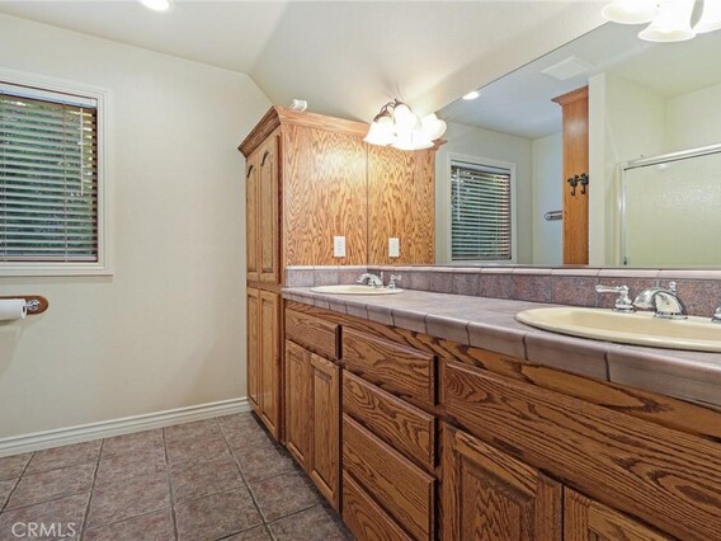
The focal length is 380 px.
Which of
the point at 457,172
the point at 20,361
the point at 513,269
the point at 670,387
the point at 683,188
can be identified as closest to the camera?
the point at 670,387

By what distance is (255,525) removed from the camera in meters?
1.54

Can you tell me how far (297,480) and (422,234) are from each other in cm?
141

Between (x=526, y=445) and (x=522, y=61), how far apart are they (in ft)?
4.57

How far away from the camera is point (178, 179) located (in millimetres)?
2526

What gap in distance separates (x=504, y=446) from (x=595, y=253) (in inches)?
29.3

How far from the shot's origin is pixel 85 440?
2.29 metres

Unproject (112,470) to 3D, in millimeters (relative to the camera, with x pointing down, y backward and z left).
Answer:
(1026, -1963, 1272)

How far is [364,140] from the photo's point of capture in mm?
2224

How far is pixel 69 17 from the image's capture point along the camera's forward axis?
214cm

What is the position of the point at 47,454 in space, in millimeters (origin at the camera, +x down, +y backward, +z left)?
(1029, -2151, 1753)

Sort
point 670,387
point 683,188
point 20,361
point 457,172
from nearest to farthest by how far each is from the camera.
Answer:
point 670,387, point 683,188, point 457,172, point 20,361

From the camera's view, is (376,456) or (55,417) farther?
(55,417)

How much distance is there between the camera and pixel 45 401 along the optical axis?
2213mm

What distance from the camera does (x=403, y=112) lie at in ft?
6.80

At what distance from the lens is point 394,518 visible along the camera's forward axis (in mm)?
1097

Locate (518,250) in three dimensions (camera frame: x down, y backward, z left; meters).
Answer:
(-0.08, -1.47, -0.62)

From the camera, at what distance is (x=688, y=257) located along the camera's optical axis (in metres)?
0.97

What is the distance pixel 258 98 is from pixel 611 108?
7.69ft

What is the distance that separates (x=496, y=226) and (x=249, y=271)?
5.67ft

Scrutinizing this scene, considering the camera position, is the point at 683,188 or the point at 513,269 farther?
the point at 513,269

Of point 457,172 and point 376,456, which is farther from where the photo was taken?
point 457,172

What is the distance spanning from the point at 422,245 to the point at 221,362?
1649 millimetres
